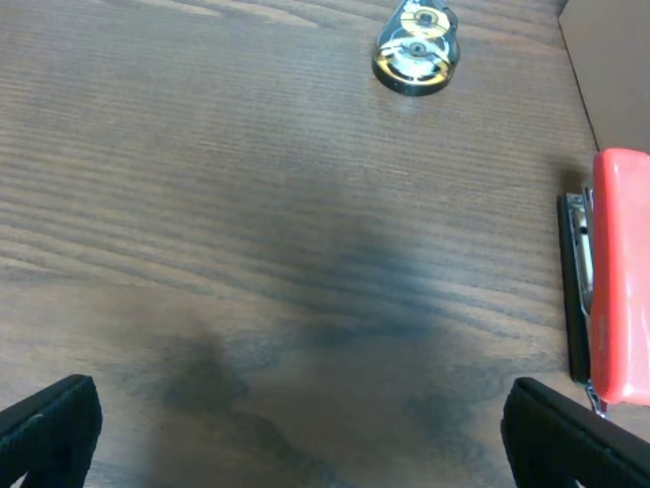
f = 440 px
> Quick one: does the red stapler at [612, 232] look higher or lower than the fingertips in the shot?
higher
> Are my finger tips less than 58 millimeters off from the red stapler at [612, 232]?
nope
